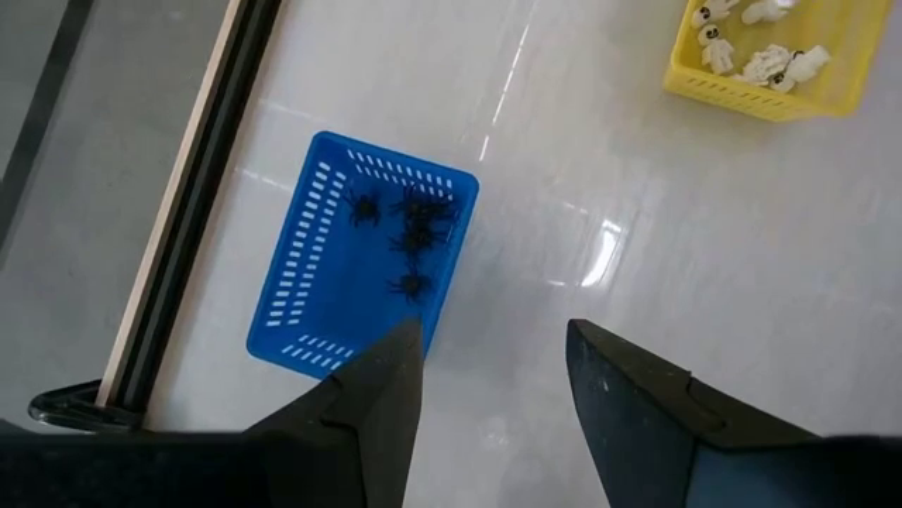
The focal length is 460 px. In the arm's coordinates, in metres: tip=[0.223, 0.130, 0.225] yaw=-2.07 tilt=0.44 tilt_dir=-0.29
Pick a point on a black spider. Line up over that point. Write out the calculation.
Black spider: pixel (424, 210)
Where the gripper would land: (501, 311)
Error right in the image ≈ -0.055 m
Error up in the image ≈ 0.075 m
Image right, in the arm's axes = (cos(yaw), sin(yaw)) = (cos(-2.07), sin(-2.07)) = (-0.479, -0.878)
Image up, in the arm's axes = (-sin(yaw), cos(yaw)) = (0.878, -0.479)
Move = error right × image right + error up × image up = -0.055 × (-0.479, -0.878) + 0.075 × (0.878, -0.479) = (0.092, 0.012) m
Target = tip + move = (0.223, 0.130) + (0.092, 0.012) = (0.315, 0.142) m
Distance to move = √(0.092² + 0.012²) = 0.093 m
Lined up already (within 0.02 m)? 0.093 ≥ 0.02, so no
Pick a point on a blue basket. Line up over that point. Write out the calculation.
Blue basket: pixel (330, 308)
Where the gripper would land: (501, 311)
Error right in the image ≈ -0.128 m
Error up in the image ≈ 0.003 m
Image right, in the arm's axes = (cos(yaw), sin(yaw)) = (cos(-2.07), sin(-2.07)) = (-0.479, -0.878)
Image up, in the arm's axes = (-sin(yaw), cos(yaw)) = (0.878, -0.479)
Move = error right × image right + error up × image up = -0.128 × (-0.479, -0.878) + 0.003 × (0.878, -0.479) = (0.064, 0.111) m
Target = tip + move = (0.223, 0.130) + (0.064, 0.111) = (0.287, 0.241) m
Distance to move = √(0.064² + 0.111²) = 0.128 m
Lined up already (within 0.02 m)? 0.128 ≥ 0.02, so no
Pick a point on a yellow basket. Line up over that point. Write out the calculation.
Yellow basket: pixel (835, 23)
Where the gripper would land: (501, 311)
Error right in the image ≈ 0.229 m
Error up in the image ≈ 0.197 m
Image right, in the arm's axes = (cos(yaw), sin(yaw)) = (cos(-2.07), sin(-2.07)) = (-0.479, -0.878)
Image up, in the arm's axes = (-sin(yaw), cos(yaw)) = (0.878, -0.479)
Move = error right × image right + error up × image up = 0.229 × (-0.479, -0.878) + 0.197 × (0.878, -0.479) = (0.063, -0.295) m
Target = tip + move = (0.223, 0.130) + (0.063, -0.295) = (0.286, -0.165) m
Distance to move = √(0.063² + (-0.295)²) = 0.302 m
Lined up already (within 0.02 m)? 0.302 ≥ 0.02, so no
